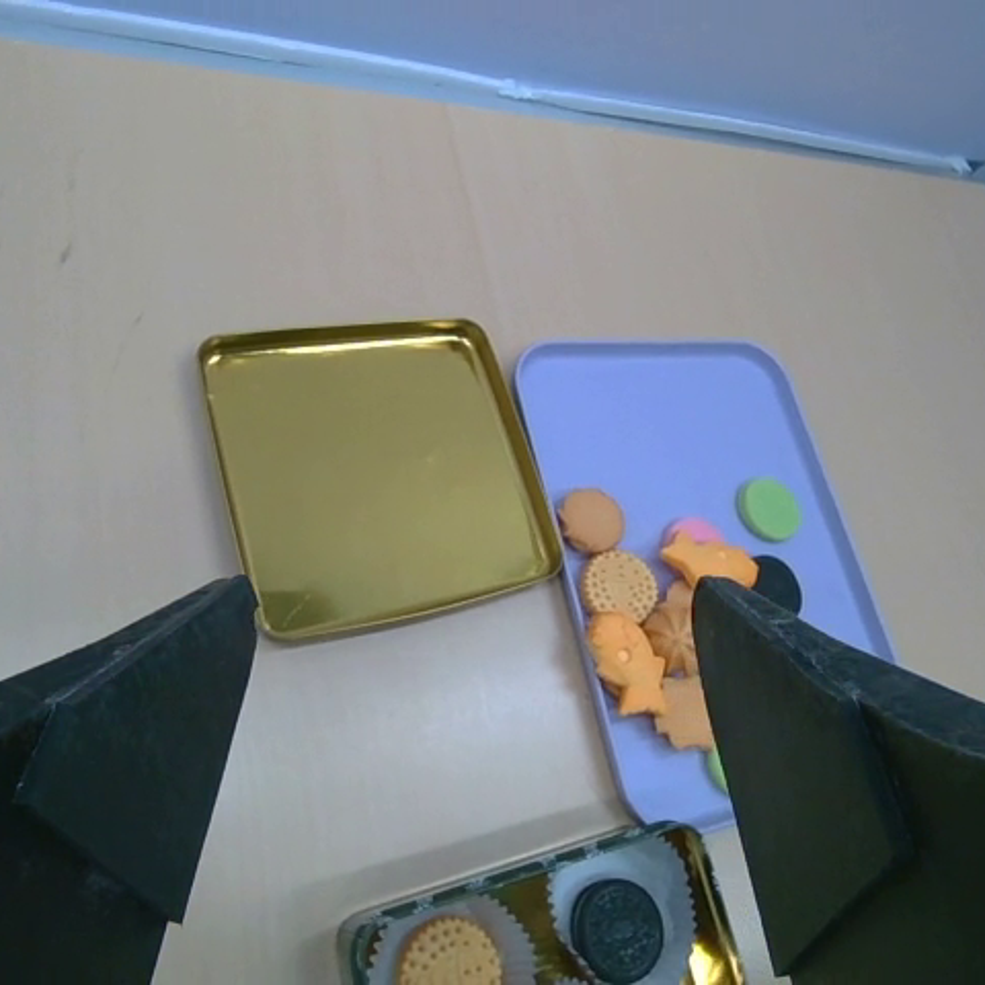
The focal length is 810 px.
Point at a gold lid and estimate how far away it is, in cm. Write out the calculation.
Pixel: (376, 473)
Edge pixels: (225, 498), (524, 432)
Size in pixels = sqrt((524 - 225)^2 + (498 - 432)^2) = 306 px
Real size ≈ 17.8 cm
Distance from the camera = focal length * real size / size in pixels = 810 * 17.8 / 306 = 47.1 cm
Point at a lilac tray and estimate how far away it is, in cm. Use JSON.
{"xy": [663, 411], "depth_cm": 54.3}
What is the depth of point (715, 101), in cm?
69.1
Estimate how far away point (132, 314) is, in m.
0.438
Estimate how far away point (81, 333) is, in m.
0.424
